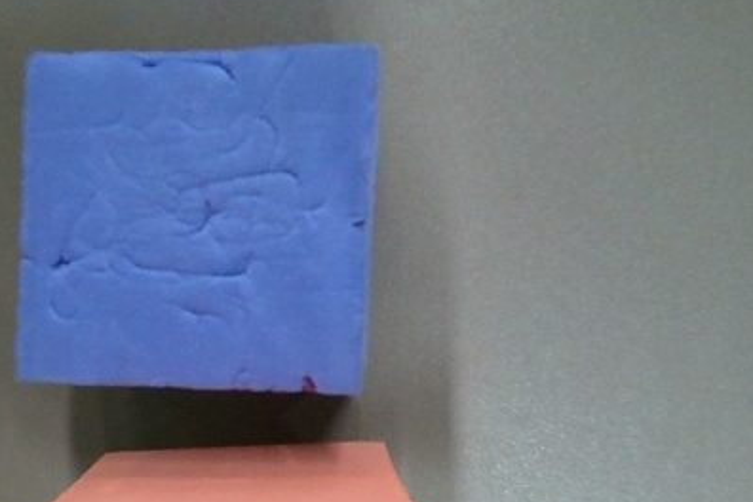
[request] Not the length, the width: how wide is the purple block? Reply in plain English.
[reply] It's about 59mm across.
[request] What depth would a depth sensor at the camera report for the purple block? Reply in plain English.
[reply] 123mm or so.
